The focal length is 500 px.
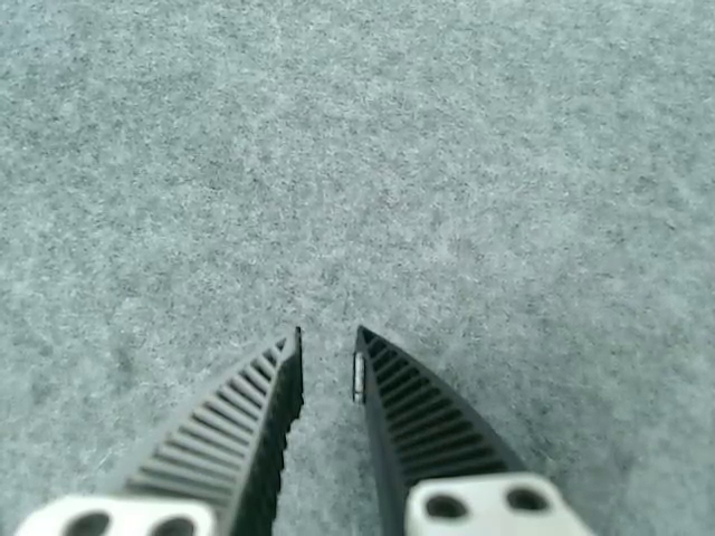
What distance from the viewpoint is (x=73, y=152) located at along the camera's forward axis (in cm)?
20.0

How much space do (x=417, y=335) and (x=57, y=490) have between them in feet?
0.402

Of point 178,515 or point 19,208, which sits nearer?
point 178,515

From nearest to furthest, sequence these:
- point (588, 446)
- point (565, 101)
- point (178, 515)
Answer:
point (178, 515) → point (588, 446) → point (565, 101)

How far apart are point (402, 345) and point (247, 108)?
11.6cm

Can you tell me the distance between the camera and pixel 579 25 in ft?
0.783

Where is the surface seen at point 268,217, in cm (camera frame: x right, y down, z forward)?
(-3.2, -2.0, 19.0)

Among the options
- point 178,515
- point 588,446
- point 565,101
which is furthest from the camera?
point 565,101

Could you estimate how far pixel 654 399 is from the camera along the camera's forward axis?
170 mm

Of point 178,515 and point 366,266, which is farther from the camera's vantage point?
point 366,266

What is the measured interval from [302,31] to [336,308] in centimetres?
13.0

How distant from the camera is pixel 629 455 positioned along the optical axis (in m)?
0.162

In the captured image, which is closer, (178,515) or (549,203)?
(178,515)

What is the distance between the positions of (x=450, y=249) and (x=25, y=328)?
0.151 m

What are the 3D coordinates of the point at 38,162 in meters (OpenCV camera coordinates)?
(-0.122, -0.041, 0.196)

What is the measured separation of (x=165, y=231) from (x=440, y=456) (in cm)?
14.0

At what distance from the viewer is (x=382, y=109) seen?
0.695ft

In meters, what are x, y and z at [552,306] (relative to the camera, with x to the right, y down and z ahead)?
(0.070, 0.013, 0.180)

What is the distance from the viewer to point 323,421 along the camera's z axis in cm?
16.5

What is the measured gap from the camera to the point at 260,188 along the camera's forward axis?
195 mm

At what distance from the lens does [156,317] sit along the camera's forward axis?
17.6 centimetres

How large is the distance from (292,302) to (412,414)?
0.092 meters

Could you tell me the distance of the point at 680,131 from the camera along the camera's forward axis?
8.54 inches
